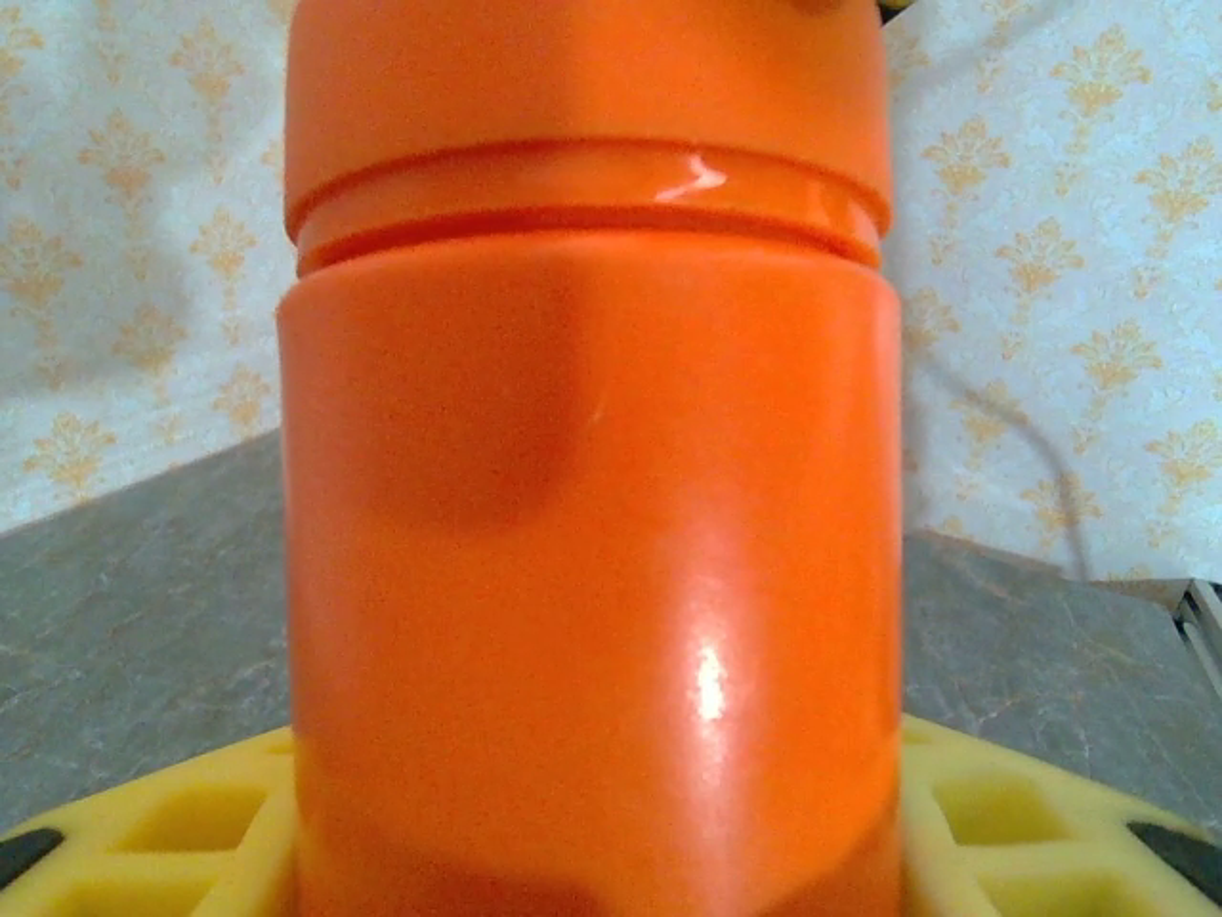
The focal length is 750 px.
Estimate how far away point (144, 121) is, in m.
0.496
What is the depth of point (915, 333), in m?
0.608
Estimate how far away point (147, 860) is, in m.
0.058
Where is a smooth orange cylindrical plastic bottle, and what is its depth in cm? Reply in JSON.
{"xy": [592, 333], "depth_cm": 4.8}
